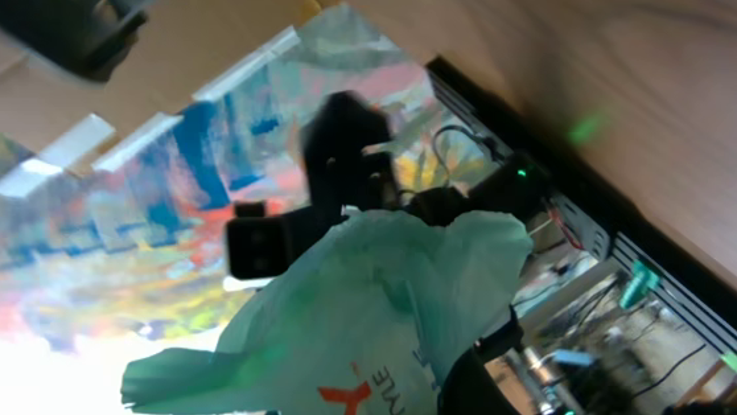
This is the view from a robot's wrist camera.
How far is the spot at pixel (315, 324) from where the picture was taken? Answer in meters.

0.065

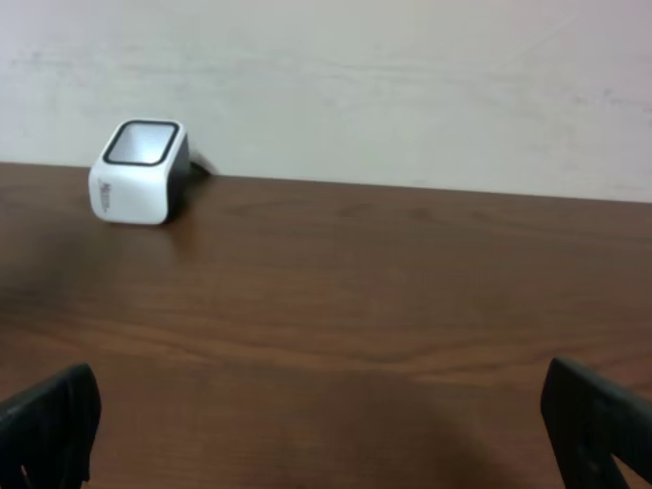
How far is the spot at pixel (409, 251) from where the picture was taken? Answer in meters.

0.458

